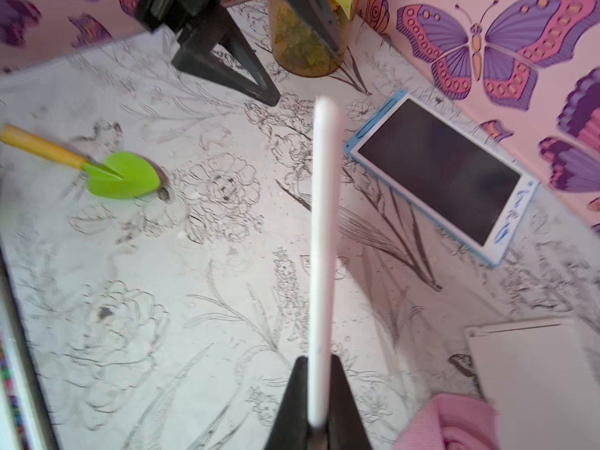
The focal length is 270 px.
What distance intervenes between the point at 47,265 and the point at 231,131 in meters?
0.286

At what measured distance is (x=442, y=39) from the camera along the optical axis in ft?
1.620

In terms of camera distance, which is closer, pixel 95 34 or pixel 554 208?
pixel 554 208

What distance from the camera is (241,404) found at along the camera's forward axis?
0.300m

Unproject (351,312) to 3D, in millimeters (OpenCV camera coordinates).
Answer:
(66, 102, 341)

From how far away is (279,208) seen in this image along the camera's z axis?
0.393m

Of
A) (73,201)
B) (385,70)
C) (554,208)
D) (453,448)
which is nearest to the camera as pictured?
(453,448)

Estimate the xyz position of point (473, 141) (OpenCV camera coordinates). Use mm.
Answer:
(311, -140, 464)

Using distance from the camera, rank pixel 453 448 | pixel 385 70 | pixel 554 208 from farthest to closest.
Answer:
pixel 385 70 → pixel 554 208 → pixel 453 448

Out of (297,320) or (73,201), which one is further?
(73,201)

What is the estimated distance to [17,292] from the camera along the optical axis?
336 mm

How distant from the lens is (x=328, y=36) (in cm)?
17.0

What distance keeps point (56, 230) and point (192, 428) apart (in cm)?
28.5

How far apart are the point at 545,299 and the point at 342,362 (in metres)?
0.300

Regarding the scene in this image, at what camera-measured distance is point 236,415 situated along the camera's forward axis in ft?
0.969

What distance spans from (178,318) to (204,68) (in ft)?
0.847

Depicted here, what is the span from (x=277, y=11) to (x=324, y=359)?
1.669 feet

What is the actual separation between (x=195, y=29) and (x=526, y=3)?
0.481m

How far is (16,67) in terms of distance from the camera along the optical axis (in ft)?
1.712

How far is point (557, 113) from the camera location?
15.75 inches

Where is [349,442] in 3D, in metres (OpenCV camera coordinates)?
(0.011, 0.045, 0.061)

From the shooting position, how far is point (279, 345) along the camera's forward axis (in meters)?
0.323

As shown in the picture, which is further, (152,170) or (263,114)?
(263,114)
